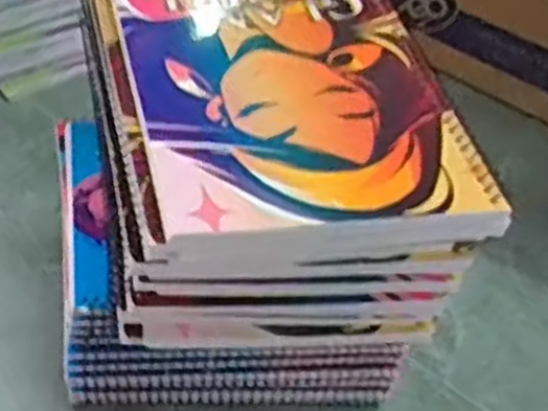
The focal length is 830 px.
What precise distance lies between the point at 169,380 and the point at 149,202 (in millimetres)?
170

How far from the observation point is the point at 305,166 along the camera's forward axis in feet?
1.203

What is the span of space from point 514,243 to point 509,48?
0.642ft

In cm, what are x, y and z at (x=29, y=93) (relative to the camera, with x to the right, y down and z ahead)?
(-20.6, -9.5, 68.5)

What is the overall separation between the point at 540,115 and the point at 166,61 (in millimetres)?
485

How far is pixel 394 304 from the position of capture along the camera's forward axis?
16.34 inches

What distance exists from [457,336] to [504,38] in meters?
0.298

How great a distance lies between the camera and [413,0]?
0.803m

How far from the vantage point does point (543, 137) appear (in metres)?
0.789

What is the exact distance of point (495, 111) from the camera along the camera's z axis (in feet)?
2.664

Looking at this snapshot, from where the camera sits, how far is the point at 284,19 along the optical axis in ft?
1.443

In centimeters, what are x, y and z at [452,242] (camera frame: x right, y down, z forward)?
(7.7, 1.7, 39.0)

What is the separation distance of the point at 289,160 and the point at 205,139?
0.037 metres

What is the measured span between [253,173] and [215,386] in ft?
0.603

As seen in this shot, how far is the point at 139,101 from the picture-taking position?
1.235 ft

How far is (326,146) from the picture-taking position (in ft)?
1.250

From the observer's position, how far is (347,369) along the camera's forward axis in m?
0.505

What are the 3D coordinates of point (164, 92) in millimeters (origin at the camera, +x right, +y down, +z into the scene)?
(-51, -52, 382)
